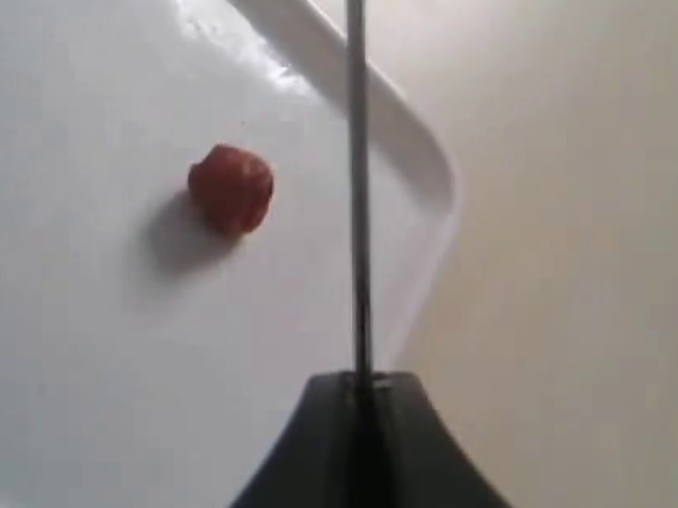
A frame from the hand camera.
Question: Tell me the distance from the viewpoint to the spot at x=366, y=179. In cm, please.
Answer: ~27.9 cm

Question: How far into the scene is the spot at x=74, y=456, counting from the camera? In cm, please.
Answer: ~20.2 cm

Question: Judging from the image, how far is the spot at x=20, y=12 from the spot at x=195, y=295? In cm, please.
Answer: ~9.3 cm

Question: distance camera the spot at x=397, y=143
In cm, please.
Answer: ~29.4 cm

Question: Depth to the spot at x=195, y=295, please. In cm, please.
Answer: ~23.2 cm

